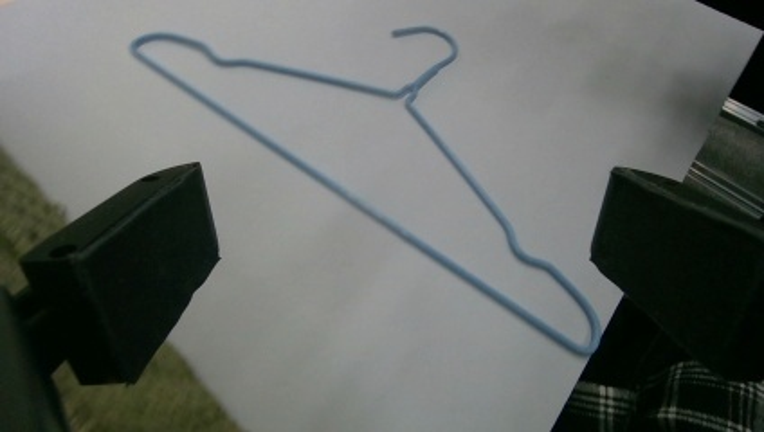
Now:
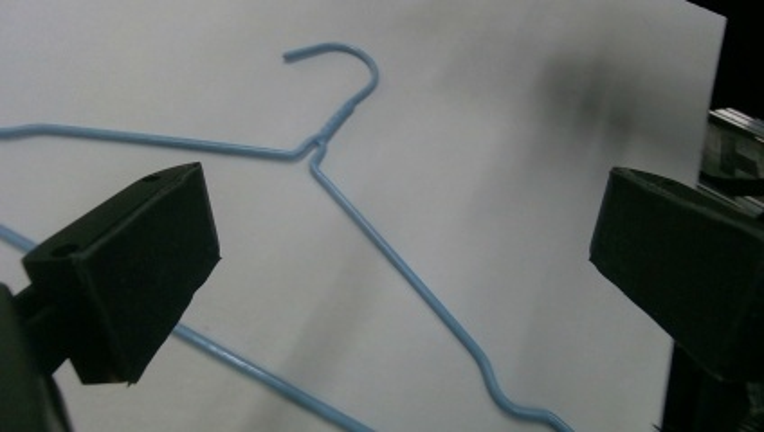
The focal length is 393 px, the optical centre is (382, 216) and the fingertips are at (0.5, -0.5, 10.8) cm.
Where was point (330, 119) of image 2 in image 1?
[422, 75]
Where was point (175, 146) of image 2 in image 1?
[321, 80]
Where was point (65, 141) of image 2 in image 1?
[258, 70]
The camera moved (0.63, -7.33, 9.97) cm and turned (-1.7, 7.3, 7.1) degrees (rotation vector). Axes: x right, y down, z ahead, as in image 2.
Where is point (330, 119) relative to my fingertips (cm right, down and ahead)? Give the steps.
Match in image 1: (422, 75)
Lens distortion: small
With the camera's turn undone = (422, 75) rotated by (1.7, -7.3, -7.1) degrees = (353, 61)
Parallax in y = 61 − 119 = -58 px
Pixels from centre = 61 − 216 = -155 px
Depth = (focal length × move down − pixels from centre × move ahead) ÷ parallax = (393 × (-7.33) − (-155) × 9.97) ÷ (-58) = (-2880.69 − (-1545.35)) ÷ (-58) = -1335.34 ÷ (-58) = 23.0 cm
Right of the camera = (x − centre x) × depth ÷ focal length = (330 − 382) × 23.0 ÷ 393 = -3.0 cm
Down from the camera = (y − centre y) × depth ÷ focal length = (119 − 216) × 23.0 ÷ 393 = -5.7 cm
Offset = (right, down, depth) − fingertips = (-3.0, -5.7, 23.0) − (0.5, -0.5, 10.8) = (-3.5, -5.2, 12.2) cm
Between the fingers? no
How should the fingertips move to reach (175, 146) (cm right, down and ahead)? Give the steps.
Match in image 1: (321, 80)
Lens distortion: small
With the camera's turn undone = (321, 80) rotated by (1.7, -7.3, -7.1) degrees = (250, 74)
Parallax in x = 250 − 175 = 75 px
Pixels from centre = 250 − 382 = -132 px
Depth = (focal length × move right − pixels from centre × move ahead) ÷ parallax = (393 × 0.63 − (-132) × 9.97) ÷ 75 = (247.59 − (-1316.04)) ÷ 75 = 1563.63 ÷ 75 = 20.8 cm
Right of the camera = (x − centre x) × depth ÷ focal length = (175 − 382) × 20.8 ÷ 393 = -11.0 cm
Down from the camera = (y − centre y) × depth ÷ focal length = (146 − 216) × 20.8 ÷ 393 = -3.7 cm
Offset = (right, down, depth) − fingertips = (-11.0, -3.7, 20.8) − (0.5, -0.5, 10.8) = (-11.5, -3.2, 10.0) cm
Between the fingers? no
